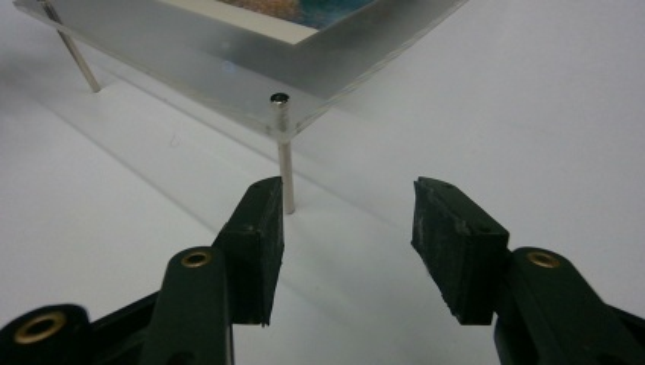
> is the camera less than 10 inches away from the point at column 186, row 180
yes
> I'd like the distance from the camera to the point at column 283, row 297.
154 millimeters
